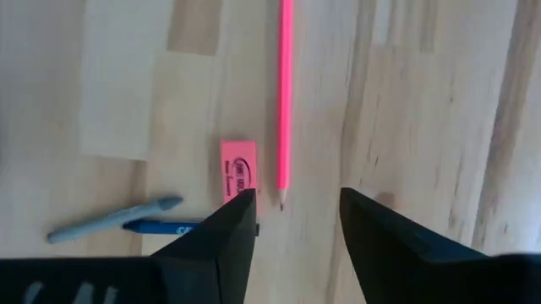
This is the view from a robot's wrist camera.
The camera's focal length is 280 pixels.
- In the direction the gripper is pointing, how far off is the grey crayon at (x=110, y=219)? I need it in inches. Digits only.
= 1.9
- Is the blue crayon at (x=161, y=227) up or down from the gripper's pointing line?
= down
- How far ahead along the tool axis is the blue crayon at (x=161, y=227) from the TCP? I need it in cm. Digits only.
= 4.8
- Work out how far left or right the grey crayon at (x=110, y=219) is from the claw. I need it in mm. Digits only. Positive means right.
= -114
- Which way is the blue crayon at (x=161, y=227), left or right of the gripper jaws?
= left
